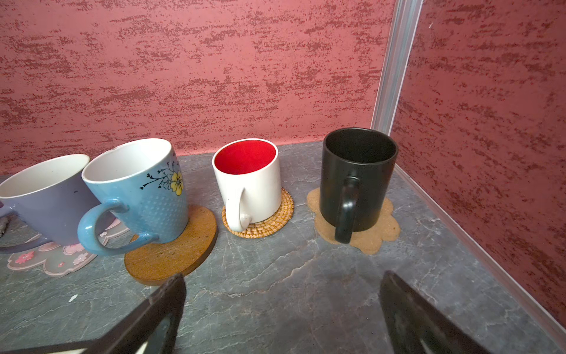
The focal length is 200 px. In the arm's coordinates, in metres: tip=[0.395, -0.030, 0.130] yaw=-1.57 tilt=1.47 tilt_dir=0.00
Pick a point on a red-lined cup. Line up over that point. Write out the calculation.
Red-lined cup: pixel (246, 160)
Going straight down, the gripper lands: below the picture
Gap right in the picture ~ -0.054 m
Gap up in the picture ~ 0.206 m
Picture right, in the arm's axes = (cos(yaw), sin(yaw)) = (cos(-1.57), sin(-1.57)) = (0.001, -1.000)
Picture up, in the arm's axes = (-sin(yaw), cos(yaw)) = (1.000, 0.001)
Move = gap right * picture right + gap up * picture up = -0.054 * (0.001, -1.000) + 0.206 * (1.000, 0.001) = (0.206, 0.054) m
New position = tip + move = (0.395, -0.030) + (0.206, 0.054) = (0.601, 0.024) m
Length of the move = sqrt(0.206**2 + 0.054**2) = 0.213 m
Lined up before the move (within 0.02 m)? 0.213 >= 0.02, so no
